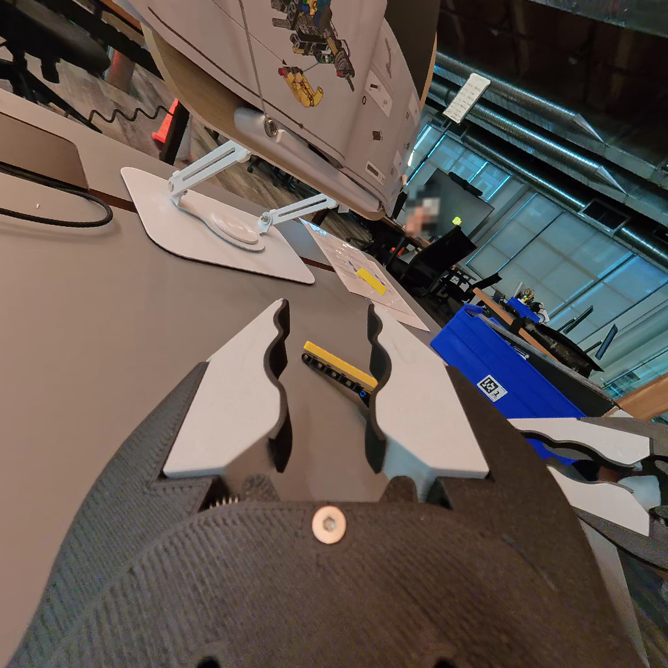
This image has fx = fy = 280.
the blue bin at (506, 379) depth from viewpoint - 48 cm
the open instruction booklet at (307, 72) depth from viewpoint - 21 cm
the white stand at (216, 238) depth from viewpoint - 33 cm
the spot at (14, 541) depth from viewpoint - 10 cm
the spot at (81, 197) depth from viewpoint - 25 cm
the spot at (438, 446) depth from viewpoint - 7 cm
